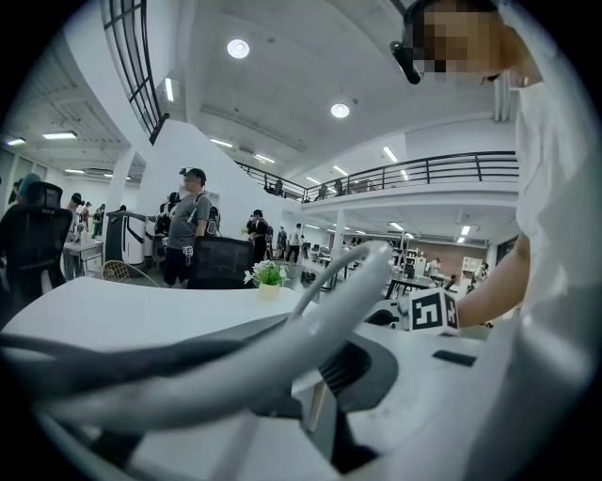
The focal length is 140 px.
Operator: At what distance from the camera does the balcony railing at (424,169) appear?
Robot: 288 cm
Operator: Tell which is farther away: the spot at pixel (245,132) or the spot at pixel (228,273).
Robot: the spot at pixel (245,132)
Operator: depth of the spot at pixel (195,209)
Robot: 120 cm
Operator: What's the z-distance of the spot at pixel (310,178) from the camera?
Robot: 739 cm
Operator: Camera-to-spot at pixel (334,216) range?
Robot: 542 cm
